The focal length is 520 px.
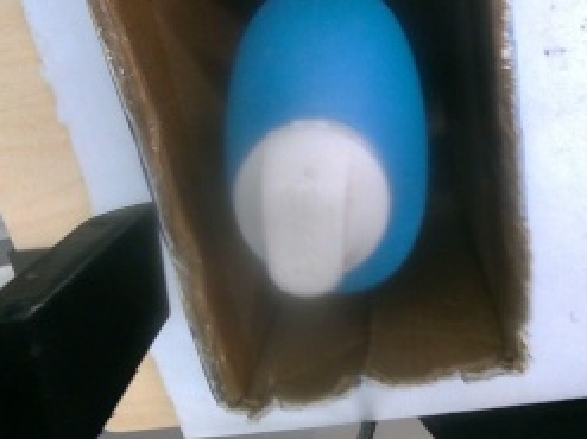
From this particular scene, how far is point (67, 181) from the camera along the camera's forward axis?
13.67 inches

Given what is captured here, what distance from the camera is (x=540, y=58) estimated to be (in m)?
0.263

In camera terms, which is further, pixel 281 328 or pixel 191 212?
pixel 281 328

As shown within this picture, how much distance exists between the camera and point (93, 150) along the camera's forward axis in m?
0.328

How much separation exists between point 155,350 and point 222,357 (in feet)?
0.722

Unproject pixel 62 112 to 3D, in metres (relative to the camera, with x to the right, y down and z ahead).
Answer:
(-0.139, -0.065, 0.324)

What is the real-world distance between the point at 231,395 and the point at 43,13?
0.254 meters

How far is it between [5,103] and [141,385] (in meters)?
0.210

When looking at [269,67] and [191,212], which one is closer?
[269,67]

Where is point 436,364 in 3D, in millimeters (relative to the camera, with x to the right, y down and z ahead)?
(43, 44, 153)

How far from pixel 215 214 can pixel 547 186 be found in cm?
20.4

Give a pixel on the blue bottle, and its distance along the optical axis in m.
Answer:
(329, 134), 0.113 m

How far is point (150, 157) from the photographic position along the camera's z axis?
14.4 centimetres

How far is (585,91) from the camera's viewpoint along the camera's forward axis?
10.39 inches

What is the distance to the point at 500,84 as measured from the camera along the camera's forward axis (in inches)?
4.72

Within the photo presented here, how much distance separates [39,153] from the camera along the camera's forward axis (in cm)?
34.5

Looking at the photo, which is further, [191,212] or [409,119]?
[191,212]

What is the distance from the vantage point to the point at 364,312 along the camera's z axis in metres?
0.195
